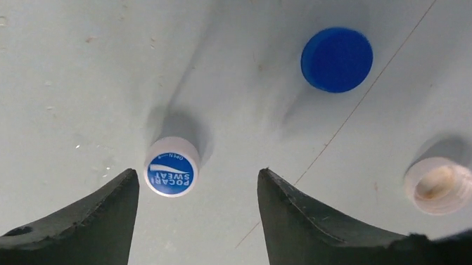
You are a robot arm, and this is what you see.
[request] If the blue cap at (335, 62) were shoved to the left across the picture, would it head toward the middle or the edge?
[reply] the middle
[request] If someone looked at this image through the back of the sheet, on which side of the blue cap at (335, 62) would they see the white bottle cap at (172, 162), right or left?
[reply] right
